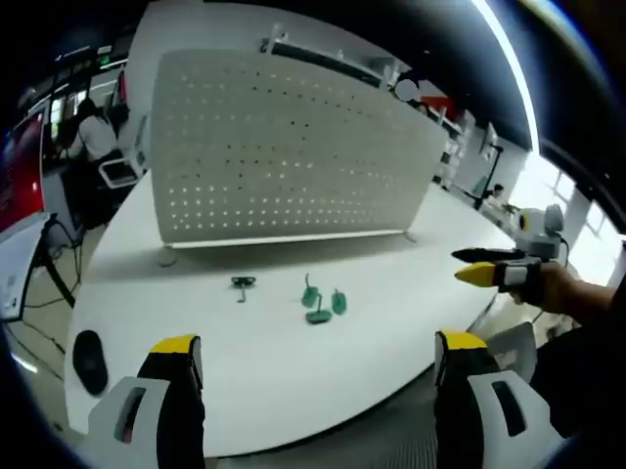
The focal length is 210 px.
Estimate the distance from the camera to pixel (455, 347). (in m) Roughly is fine. Answer: ~0.08 metres
Could you estimate how far pixel (354, 73) is from the camera (m)? Roughly is fine. Answer: ~2.14 metres
Can you tell how far pixel (375, 296) is from the camera (m)? Roughly is fine. Answer: ~0.39 metres
Along the viewing direction, how far away is pixel (192, 215) (m)? Roughly is fine. Answer: ~0.34 metres
Say the depth of pixel (398, 170). (in m) Roughly is fine. Answer: ~0.49 metres
